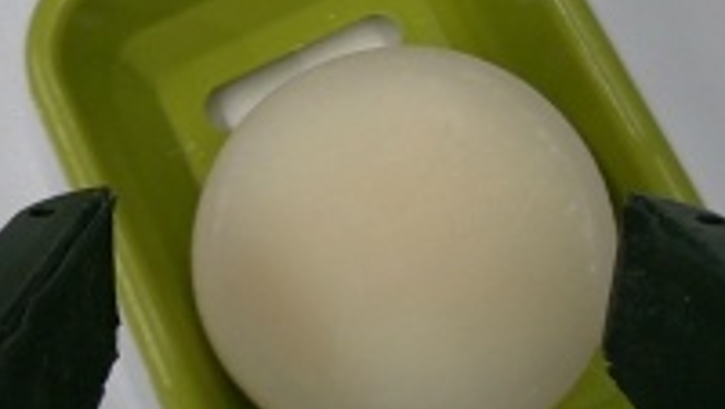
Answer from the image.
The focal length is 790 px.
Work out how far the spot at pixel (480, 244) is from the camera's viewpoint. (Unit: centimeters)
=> Depth: 11.6 cm.
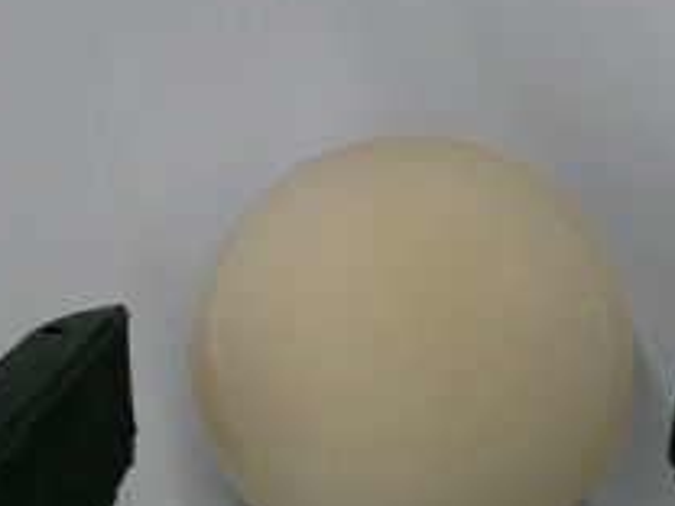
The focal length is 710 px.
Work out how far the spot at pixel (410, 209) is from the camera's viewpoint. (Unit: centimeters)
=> Depth: 10.5 cm.
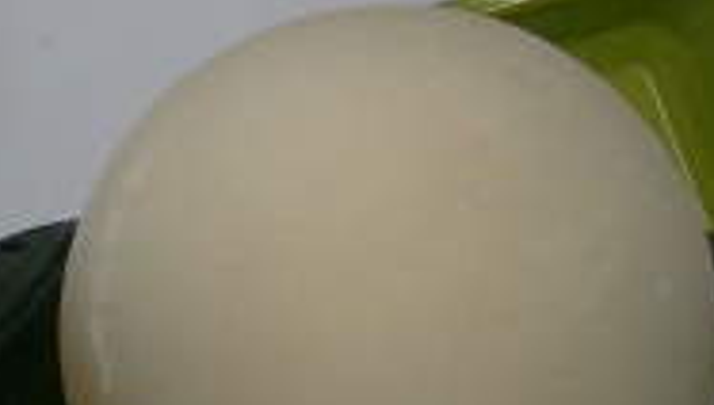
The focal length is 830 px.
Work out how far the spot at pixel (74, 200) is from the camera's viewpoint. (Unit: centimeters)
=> Depth: 19.9 cm.
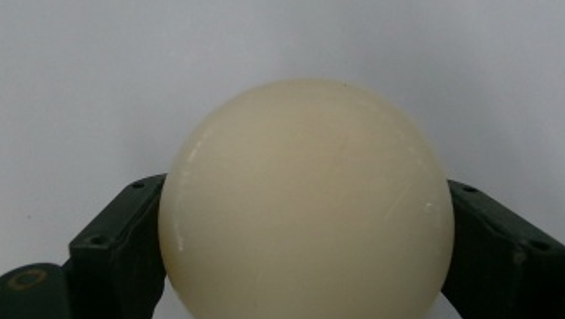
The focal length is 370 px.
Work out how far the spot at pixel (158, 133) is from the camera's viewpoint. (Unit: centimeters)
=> Depth: 11.3 cm.
